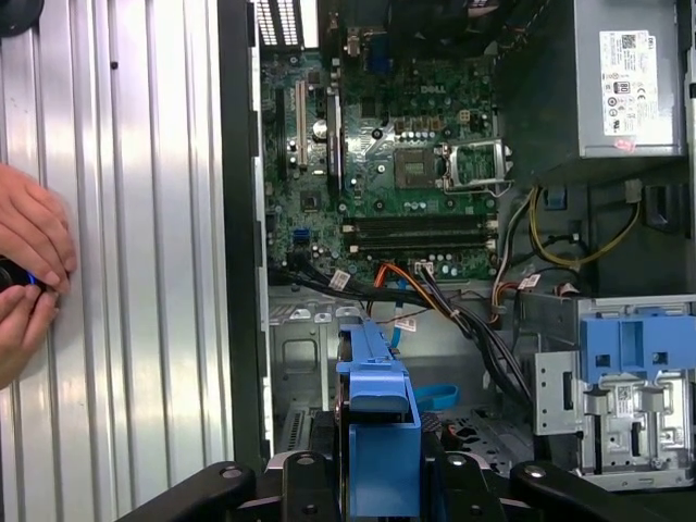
Operator: Quick one: depth of pixel 238,402? A rough figure will do. Tell me briefly.
Robot: 29 centimeters, roughly.
Operator: Tell me how far into the scene pixel 653,184 sits, measured from the camera. A rough figure will do. Answer in a sentence.
Robot: The depth is 36 centimeters.
Operator: So how far is pixel 238,402 from pixel 426,47? A rough figure will do. Tell me briefly.
Robot: Just about 35 centimeters.
Operator: Is it pixel 228,294 or pixel 72,233 that's farther from the camera? Tell me briefly.
Robot: Pixel 72,233, I'd say.
Operator: Range to pixel 633,114? A rough figure will do. Tell me briefly.
Robot: Close to 32 centimeters.
